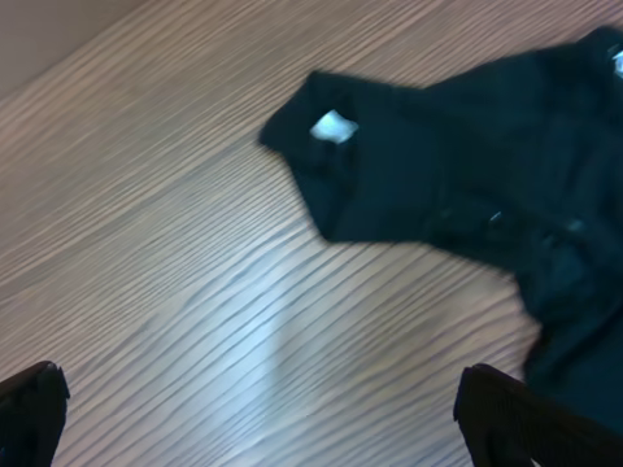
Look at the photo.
Along the camera's viewing axis, the black fabric near (508, 164) is 12.4 inches out.
The lateral offset of the black fabric near (508, 164) from the gripper fingertips is 7.2 inches right.
